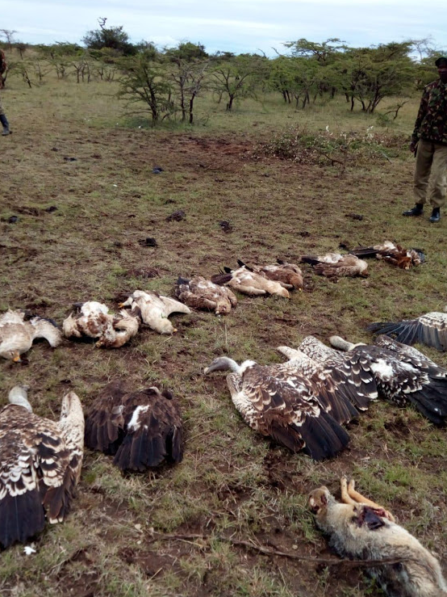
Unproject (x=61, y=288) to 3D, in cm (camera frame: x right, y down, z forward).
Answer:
(-198, -12, 524)

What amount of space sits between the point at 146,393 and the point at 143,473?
65 centimetres

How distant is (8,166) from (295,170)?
645 centimetres

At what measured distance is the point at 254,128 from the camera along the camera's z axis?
1394 cm

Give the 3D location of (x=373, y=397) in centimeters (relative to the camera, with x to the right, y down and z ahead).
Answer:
(133, 88, 380)

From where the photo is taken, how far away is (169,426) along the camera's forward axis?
3.27 m

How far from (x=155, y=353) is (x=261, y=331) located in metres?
1.24

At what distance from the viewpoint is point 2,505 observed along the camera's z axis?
255 cm

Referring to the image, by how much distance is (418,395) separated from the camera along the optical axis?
3774 mm

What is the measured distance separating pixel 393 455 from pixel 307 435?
2.30 feet

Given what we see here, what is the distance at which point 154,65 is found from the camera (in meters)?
15.2

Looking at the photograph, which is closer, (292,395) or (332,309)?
(292,395)

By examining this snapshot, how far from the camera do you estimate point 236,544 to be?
2.68 m

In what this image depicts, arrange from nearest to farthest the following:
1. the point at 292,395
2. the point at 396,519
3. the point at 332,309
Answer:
the point at 396,519 → the point at 292,395 → the point at 332,309

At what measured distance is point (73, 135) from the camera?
38.6ft

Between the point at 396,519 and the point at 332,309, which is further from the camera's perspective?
the point at 332,309

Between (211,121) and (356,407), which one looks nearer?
(356,407)

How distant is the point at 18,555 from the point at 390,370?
3154 mm

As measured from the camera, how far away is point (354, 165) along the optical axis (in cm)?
1105

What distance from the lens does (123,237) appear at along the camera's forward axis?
6.69 meters

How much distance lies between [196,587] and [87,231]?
18.0ft

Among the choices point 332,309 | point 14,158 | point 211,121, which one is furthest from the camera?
point 211,121

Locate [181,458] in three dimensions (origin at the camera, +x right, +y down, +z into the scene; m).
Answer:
(-0.31, 1.19, 3.19)
